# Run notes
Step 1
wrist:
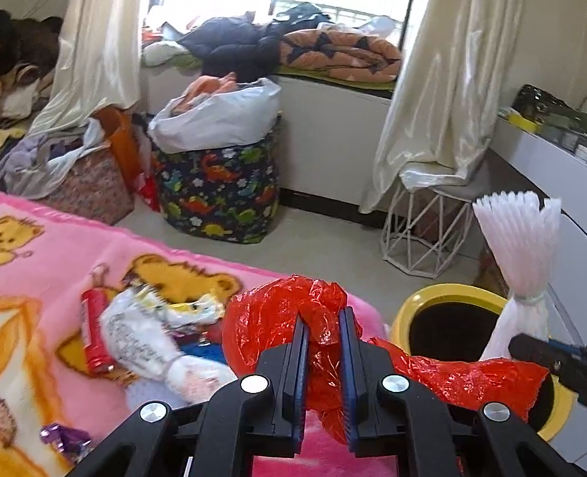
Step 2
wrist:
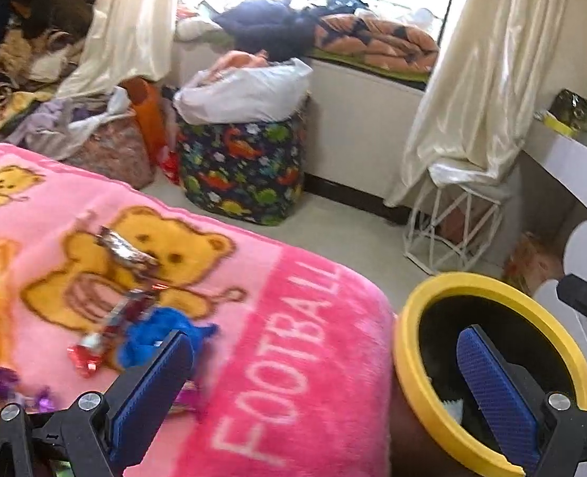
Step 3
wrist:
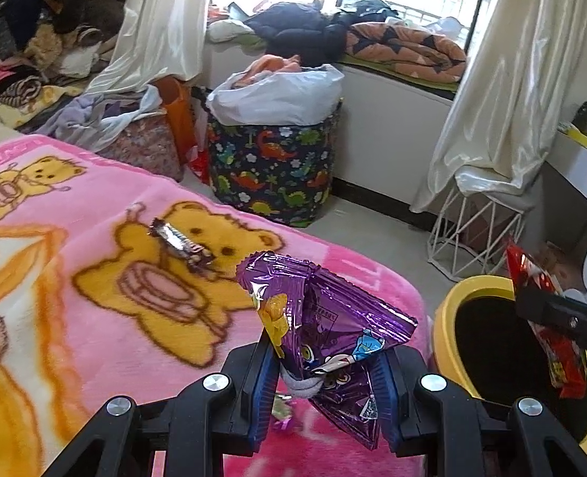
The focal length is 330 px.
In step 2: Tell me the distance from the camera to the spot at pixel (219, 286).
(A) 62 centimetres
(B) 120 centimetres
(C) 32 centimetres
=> (C)
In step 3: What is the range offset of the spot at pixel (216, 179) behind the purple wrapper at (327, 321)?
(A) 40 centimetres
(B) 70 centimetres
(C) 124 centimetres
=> (C)
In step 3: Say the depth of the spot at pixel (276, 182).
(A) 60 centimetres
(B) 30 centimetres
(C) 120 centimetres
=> (C)
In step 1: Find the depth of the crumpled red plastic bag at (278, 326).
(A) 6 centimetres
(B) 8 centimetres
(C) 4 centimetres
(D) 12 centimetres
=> (D)
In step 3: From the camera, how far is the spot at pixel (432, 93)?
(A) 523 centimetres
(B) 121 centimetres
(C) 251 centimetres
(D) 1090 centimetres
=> (B)
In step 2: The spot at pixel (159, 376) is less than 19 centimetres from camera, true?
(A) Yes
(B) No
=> (A)
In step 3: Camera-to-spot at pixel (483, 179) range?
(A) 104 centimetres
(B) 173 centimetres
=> (A)
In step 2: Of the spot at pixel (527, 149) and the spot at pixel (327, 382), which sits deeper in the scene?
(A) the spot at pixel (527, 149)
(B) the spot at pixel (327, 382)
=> (A)
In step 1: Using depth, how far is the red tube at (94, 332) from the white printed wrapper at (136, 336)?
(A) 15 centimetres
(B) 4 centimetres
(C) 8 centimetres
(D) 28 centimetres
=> (C)
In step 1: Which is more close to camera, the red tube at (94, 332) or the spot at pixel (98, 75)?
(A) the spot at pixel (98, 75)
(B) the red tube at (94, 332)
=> (B)
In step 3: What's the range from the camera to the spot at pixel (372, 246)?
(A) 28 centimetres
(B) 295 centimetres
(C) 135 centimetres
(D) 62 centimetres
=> (C)
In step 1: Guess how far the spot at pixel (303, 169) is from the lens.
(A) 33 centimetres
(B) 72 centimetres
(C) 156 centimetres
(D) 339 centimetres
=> (C)
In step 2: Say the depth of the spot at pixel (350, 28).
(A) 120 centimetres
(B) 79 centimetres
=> (A)
